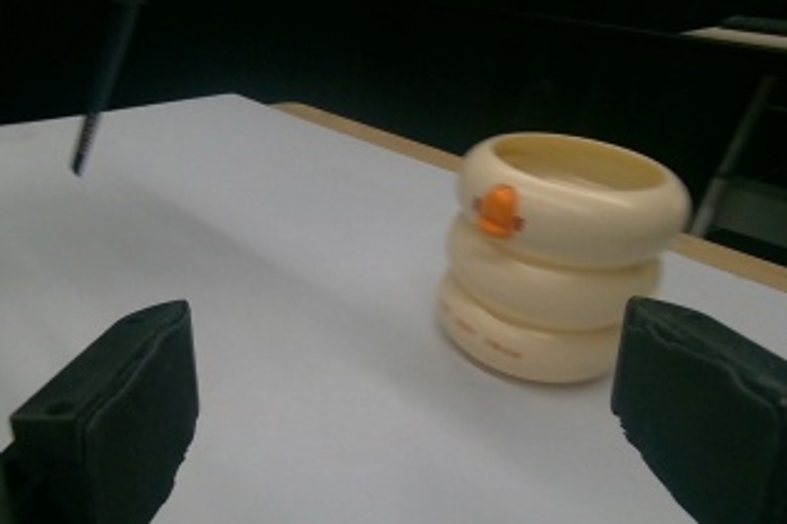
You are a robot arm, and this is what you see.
What does the holder near (564,257) measure across? Round it. Tell me briefly. Side to side, the width of the holder near (564,257) is about 10 cm.
